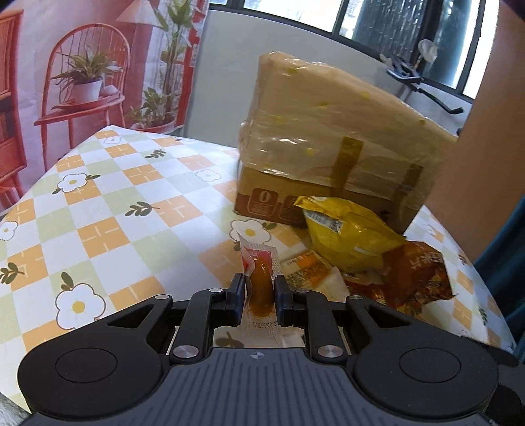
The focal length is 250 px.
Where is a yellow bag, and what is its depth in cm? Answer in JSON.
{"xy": [348, 234], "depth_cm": 24.3}
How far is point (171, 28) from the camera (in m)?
0.85
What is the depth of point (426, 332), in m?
0.06
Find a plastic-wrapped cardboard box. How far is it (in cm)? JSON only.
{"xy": [320, 132], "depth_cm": 25.7}
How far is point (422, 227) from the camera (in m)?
0.47
